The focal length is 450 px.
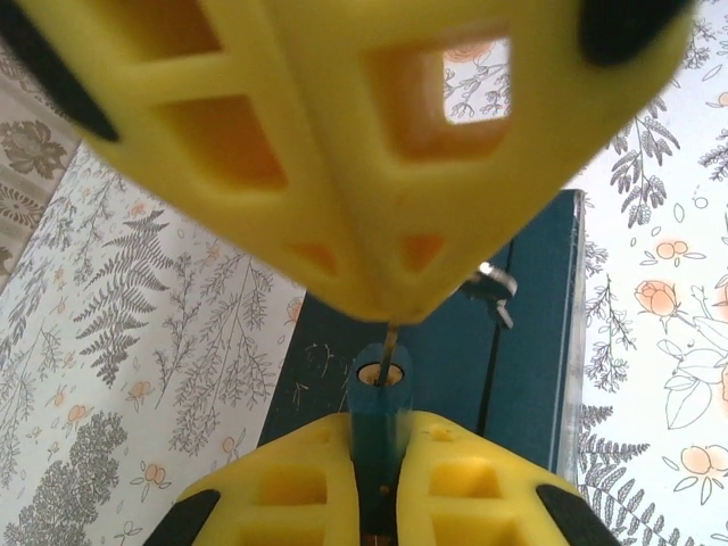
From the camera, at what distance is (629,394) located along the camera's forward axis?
0.665 feet

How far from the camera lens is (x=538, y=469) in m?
0.066

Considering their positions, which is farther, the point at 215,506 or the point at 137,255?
the point at 137,255

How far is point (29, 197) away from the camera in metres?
0.505

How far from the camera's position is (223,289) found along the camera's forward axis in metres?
0.327

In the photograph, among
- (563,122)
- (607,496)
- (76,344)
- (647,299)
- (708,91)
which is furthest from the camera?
(76,344)

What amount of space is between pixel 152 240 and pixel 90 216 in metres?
0.108

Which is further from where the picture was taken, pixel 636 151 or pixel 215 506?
pixel 636 151

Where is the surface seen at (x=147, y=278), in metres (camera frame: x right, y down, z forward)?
(-0.176, 0.004, 0.365)

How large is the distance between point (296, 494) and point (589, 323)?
196mm

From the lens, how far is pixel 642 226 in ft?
0.769

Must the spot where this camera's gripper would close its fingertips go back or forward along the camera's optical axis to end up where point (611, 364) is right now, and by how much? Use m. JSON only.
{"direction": "forward", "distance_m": 0.118}

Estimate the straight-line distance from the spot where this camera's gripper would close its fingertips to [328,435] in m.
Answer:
0.015

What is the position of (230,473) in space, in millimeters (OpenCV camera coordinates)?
(-20, 31, 68)

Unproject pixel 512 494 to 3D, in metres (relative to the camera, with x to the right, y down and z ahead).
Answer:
(0.020, 0.030, 0.060)

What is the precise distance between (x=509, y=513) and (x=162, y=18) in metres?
0.067

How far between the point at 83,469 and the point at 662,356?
0.357m

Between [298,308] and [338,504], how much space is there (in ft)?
0.781

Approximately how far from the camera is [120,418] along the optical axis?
1.016 feet

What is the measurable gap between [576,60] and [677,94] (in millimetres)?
300

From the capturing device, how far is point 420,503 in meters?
0.059

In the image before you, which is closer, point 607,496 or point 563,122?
point 563,122

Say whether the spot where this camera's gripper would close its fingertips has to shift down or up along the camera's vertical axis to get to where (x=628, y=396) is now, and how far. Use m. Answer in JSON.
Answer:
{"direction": "down", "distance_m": 0.022}

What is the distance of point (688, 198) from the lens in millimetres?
231

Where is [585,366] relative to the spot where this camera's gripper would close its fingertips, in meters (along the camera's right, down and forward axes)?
(0.107, 0.011, 0.122)

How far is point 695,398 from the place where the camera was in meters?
0.193

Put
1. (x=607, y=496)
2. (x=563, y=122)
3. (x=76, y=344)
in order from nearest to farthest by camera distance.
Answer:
(x=563, y=122) → (x=607, y=496) → (x=76, y=344)
